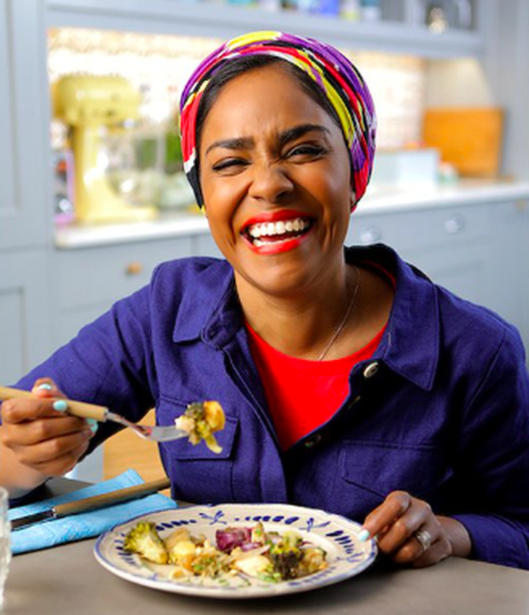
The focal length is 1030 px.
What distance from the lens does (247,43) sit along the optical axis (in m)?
1.41

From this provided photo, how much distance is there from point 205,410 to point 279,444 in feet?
0.78

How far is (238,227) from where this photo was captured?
1412 millimetres

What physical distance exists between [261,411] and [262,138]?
364 millimetres

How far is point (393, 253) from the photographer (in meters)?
1.54

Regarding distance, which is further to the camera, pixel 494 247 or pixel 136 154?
pixel 494 247

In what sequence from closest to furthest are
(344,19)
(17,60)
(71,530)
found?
(71,530), (17,60), (344,19)

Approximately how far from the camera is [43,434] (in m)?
1.15

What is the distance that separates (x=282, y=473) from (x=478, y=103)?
14.9ft

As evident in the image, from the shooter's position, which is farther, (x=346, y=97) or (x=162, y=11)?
(x=162, y=11)

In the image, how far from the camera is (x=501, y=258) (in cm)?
514

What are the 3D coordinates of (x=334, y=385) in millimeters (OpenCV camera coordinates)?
(98, 109, 1440)

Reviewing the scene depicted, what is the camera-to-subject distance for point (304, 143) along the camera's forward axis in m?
1.38

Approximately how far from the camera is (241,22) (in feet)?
13.0

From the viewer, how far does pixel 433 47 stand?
5.07 m

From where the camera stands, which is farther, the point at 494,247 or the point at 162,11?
the point at 494,247

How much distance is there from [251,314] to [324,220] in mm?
204

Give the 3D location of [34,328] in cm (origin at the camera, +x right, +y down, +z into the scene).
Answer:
(-70, 7, 313)

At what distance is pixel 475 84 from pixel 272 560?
191 inches

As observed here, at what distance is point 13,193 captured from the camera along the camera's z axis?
312 cm

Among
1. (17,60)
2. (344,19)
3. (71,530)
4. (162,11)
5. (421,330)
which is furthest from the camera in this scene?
(344,19)

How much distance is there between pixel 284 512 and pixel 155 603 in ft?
0.80

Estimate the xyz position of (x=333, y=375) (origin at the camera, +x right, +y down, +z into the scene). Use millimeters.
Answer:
(97, 95, 1452)
